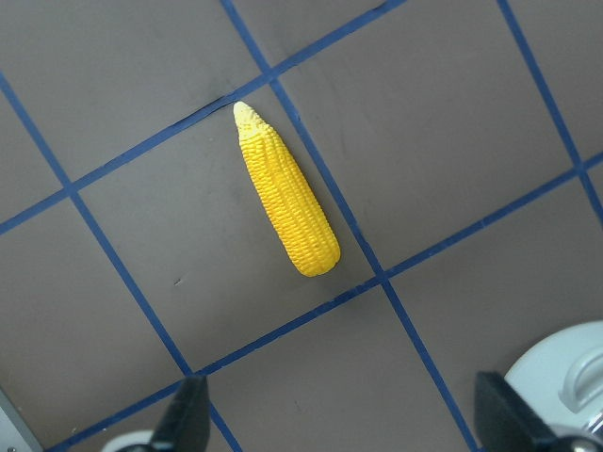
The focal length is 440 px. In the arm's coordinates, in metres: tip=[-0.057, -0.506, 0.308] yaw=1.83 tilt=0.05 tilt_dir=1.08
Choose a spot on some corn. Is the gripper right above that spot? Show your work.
Corn: at (298, 218)
Spot straight below the gripper: (307, 250)
Offset right in the picture ≈ -0.010 m
Offset up in the picture ≈ 0.030 m
Picture right, in the arm's axes = (cos(yaw), sin(yaw)) = (cos(1.83), sin(1.83)) = (-0.256, 0.967)
Picture up, in the arm's axes = (-sin(yaw), cos(yaw)) = (-0.967, -0.256)
Move = offset right × picture right + offset up × picture up = -0.010 × (-0.256, 0.967) + 0.030 × (-0.967, -0.256) = (-0.026, -0.017) m
Goal = tip + move = (-0.057, -0.506) + (-0.026, -0.017) = (-0.083, -0.523) m
Length of the move = √((-0.026)² + (-0.017)²) = 0.031 m
Lined up (within 0.02 m)? 0.031 ≥ 0.02, so no
